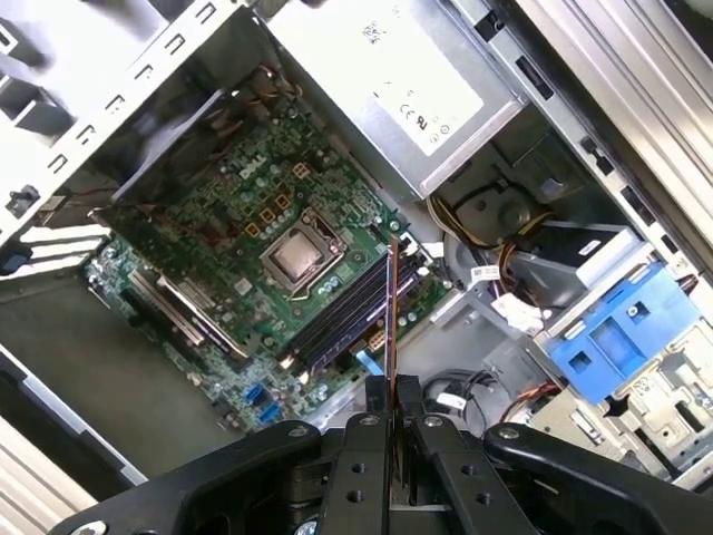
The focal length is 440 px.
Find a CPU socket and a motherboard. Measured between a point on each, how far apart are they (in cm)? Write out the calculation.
CPU socket: pixel (310, 247), depth ~ 39.2 cm
Motherboard: pixel (248, 255), depth ~ 39.7 cm
Gap in the image plane ~ 5.6 cm
Depth gap = 39.7 - 39.2 = 0.5 cm
Total distance = sqrt(gap in the image plane**2 + depth gap**2) = sqrt(5.6**2 + 0.5**2) = 5.6 cm
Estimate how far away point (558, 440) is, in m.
0.107
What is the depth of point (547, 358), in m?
0.267
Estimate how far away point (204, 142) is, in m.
0.286
